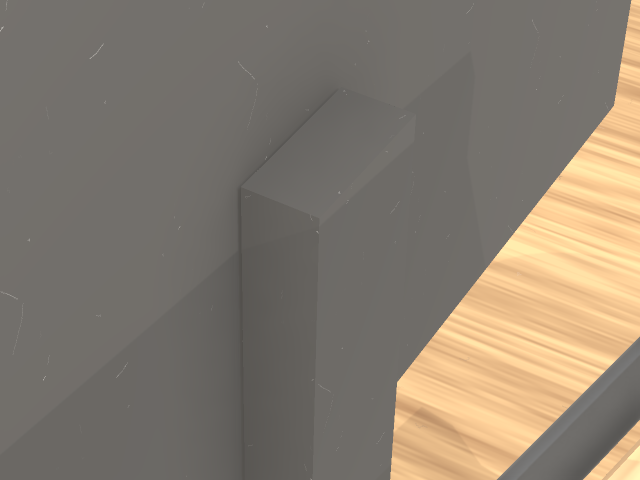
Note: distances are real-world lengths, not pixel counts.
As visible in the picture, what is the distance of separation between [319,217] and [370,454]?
137 mm

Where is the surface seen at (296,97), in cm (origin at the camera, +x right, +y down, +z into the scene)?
(-0.7, -4.0, 48.4)

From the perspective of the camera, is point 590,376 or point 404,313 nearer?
point 404,313

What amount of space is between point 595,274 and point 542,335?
54mm

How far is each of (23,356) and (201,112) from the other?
8.0 centimetres

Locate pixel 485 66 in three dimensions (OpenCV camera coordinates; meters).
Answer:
(0.060, -0.062, 0.616)

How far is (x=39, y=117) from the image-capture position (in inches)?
14.63

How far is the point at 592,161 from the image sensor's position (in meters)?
0.933

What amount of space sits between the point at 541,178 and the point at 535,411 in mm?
122

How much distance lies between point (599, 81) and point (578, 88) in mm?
29

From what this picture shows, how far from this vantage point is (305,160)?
47.9 cm

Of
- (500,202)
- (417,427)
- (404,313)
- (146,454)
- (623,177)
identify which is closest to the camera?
(146,454)

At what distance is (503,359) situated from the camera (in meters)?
0.817

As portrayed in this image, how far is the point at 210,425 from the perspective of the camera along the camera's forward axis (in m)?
0.513

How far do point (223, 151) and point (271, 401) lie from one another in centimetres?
9.6

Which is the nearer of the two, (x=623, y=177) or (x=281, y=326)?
(x=281, y=326)

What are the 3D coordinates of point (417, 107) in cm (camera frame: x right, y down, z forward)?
(3.2, -4.4, 57.1)

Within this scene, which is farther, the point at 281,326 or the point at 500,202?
the point at 500,202

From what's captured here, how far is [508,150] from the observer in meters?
0.676

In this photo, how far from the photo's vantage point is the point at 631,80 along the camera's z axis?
99.1 cm

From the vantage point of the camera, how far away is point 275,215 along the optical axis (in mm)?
469

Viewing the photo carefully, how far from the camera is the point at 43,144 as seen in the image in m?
0.377

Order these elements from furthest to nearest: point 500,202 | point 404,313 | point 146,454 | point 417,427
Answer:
point 417,427 > point 500,202 > point 404,313 > point 146,454
